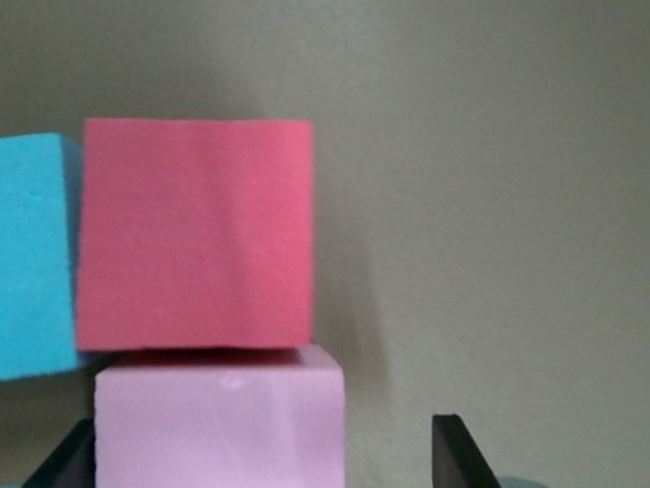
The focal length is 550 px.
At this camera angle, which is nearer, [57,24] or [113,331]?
[113,331]

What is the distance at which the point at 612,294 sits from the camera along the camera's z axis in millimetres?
214

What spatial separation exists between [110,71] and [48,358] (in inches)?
4.53

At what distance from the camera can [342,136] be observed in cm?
20.7

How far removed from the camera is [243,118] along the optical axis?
0.666ft

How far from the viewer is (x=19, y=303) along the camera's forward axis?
5.14 inches

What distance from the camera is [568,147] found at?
0.217 m

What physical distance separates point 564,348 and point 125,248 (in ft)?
0.538

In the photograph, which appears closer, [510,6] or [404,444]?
[404,444]

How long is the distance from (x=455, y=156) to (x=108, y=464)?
6.18 inches

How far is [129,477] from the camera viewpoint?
0.127m

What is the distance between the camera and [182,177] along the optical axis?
0.452 ft

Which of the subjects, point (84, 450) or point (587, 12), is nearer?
point (84, 450)

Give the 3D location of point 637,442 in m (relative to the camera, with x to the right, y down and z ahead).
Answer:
(0.118, 0.075, 0.210)

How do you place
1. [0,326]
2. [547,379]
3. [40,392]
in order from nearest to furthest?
1. [0,326]
2. [40,392]
3. [547,379]

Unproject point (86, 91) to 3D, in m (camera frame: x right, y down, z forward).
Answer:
(-0.088, -0.056, 0.197)

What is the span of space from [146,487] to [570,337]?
16.0cm

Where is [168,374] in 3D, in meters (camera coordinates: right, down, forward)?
(-0.037, 0.031, 0.129)

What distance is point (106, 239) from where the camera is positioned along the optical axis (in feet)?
0.439

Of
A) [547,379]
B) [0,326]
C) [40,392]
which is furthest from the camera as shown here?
[547,379]

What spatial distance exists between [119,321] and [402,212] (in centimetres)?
11.3

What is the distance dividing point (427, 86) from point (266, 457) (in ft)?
0.489

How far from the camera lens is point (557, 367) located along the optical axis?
0.686ft
